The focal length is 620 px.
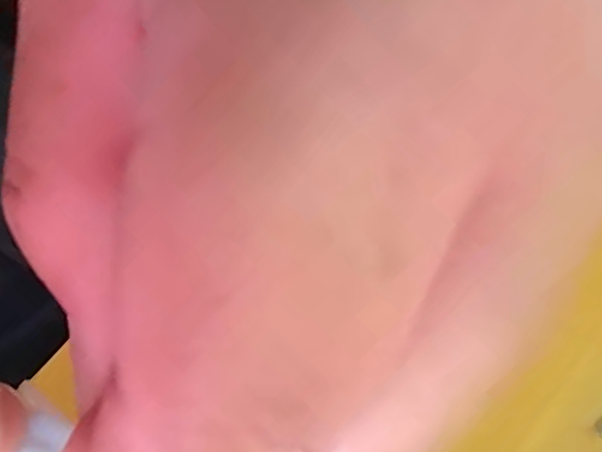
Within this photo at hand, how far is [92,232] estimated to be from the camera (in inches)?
2.51

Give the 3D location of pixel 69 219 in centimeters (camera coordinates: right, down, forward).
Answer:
(-2.4, -0.1, 6.4)

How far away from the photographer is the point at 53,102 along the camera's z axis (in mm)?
63

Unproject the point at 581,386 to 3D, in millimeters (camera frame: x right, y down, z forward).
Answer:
(88, 51, 205)

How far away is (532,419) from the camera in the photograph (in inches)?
7.83

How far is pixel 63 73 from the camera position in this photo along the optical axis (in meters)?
0.063

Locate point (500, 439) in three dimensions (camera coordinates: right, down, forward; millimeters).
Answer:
(61, 67, 196)

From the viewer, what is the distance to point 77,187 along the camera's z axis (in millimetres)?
63

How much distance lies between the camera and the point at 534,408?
0.656 feet

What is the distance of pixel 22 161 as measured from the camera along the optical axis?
65 millimetres

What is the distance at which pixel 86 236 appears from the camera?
0.064 meters

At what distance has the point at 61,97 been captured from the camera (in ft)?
0.206
